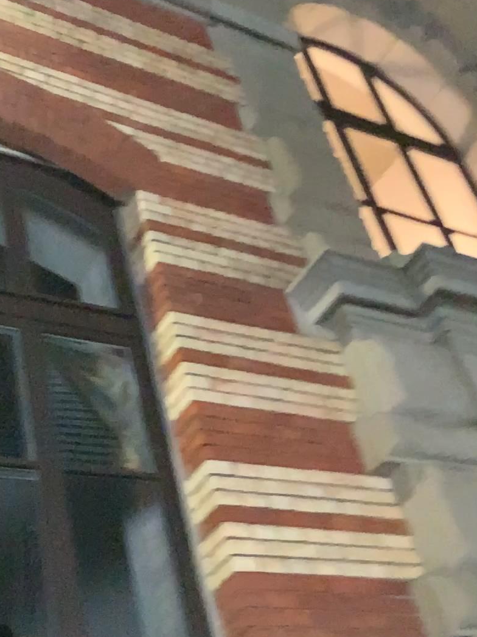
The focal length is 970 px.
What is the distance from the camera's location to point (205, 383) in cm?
423

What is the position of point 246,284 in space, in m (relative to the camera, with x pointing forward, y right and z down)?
(4.80, 0.04, -0.17)

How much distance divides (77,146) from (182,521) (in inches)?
79.1

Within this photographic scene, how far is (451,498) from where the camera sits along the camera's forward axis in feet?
14.2

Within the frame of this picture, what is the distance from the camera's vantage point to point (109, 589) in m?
4.09

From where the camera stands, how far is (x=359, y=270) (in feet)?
16.0

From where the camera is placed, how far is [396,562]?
4029 millimetres

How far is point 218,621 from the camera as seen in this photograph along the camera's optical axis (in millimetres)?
3515

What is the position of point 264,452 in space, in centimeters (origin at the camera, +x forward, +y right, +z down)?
(412, 11, 57)

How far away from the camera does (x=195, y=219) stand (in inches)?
192

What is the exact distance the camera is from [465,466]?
4474mm

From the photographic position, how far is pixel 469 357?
493 cm

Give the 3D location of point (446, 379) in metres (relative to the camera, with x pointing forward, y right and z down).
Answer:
(4.80, 1.02, 0.30)
